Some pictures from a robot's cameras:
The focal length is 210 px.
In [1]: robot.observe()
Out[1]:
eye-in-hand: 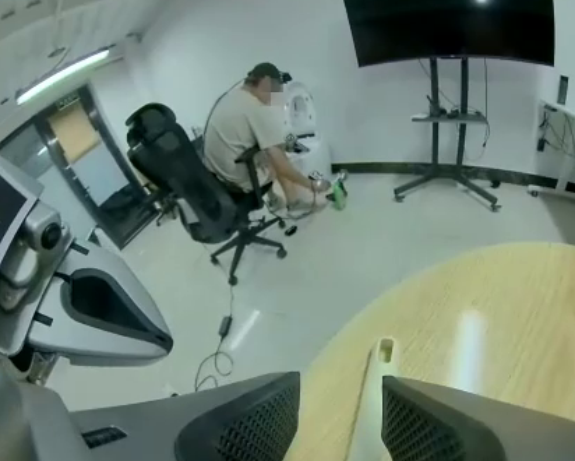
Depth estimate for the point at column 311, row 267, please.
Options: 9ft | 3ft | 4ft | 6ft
6ft
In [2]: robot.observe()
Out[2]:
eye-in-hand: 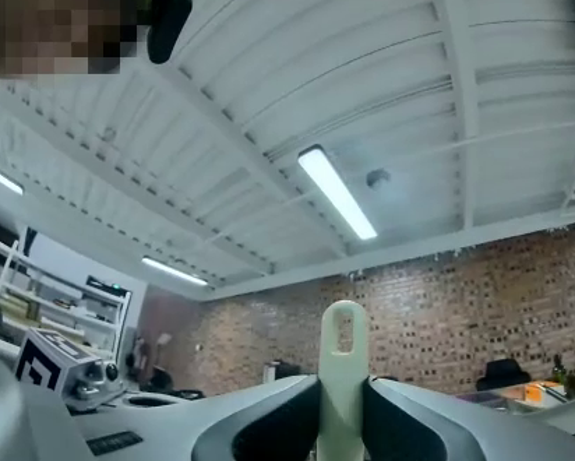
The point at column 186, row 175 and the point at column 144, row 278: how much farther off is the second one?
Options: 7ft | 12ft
7ft
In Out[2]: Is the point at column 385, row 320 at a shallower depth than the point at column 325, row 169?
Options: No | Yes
No
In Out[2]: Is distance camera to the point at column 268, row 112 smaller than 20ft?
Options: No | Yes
Yes
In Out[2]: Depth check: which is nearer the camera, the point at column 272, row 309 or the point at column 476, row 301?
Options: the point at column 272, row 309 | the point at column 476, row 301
the point at column 476, row 301
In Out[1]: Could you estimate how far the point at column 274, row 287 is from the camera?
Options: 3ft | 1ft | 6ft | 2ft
6ft
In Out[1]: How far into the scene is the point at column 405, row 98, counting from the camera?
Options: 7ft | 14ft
7ft
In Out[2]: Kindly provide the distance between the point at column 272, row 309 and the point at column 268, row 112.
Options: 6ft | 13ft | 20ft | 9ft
13ft
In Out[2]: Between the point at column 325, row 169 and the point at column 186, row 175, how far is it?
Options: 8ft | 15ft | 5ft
8ft
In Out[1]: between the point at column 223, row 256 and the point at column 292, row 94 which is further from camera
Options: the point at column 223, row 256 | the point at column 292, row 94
the point at column 292, row 94
